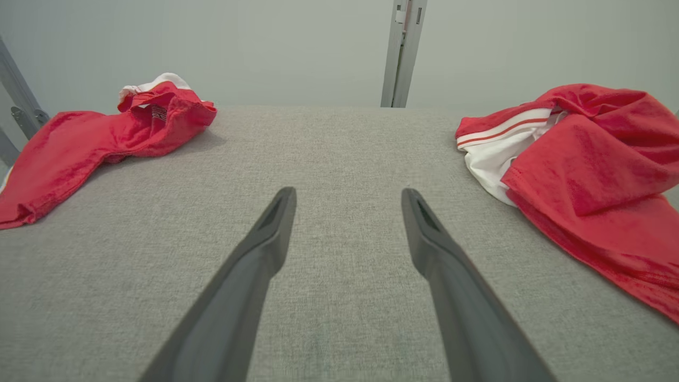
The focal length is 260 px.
### More than 2 metres between the camera and point (375,53)? (yes/no)
No.

### How far do you reckon point (140,274) is from point (475,198)? Answer in a sentence.
It comes to 0.290 metres.

### Which is nearer to the camera, would you say: point (475,198) or point (140,274)? Tell me briefly.
Point (140,274), I think.

### Which sits closer to the camera, point (575,220) or point (53,75), in this frame? Answer in a sentence.
The nearer one is point (575,220).

### Figure out whether point (266,70) or point (630,253) is nearer the camera. Answer in a sentence.
That's point (630,253).

